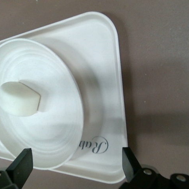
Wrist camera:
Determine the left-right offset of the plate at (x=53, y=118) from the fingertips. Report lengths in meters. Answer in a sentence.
The lateral offset of the plate at (x=53, y=118) from the gripper fingertips is 0.042 meters left.
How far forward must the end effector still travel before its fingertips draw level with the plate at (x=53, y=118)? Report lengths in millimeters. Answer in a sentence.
Projected onto the approach axis, the distance from the fingertips to the plate at (x=53, y=118) comes to 77 millimeters.
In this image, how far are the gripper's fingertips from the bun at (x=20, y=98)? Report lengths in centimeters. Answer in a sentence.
From the end effector fingertips to the bun at (x=20, y=98) it is 10.8 centimeters.
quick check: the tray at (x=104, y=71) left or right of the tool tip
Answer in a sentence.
To center on the tray at (x=104, y=71), the arm must translate right.
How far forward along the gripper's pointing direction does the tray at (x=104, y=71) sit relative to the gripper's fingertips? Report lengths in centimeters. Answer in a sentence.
Along the gripper's pointing direction, the tray at (x=104, y=71) lies ahead of the fingertips by 3.5 centimeters.
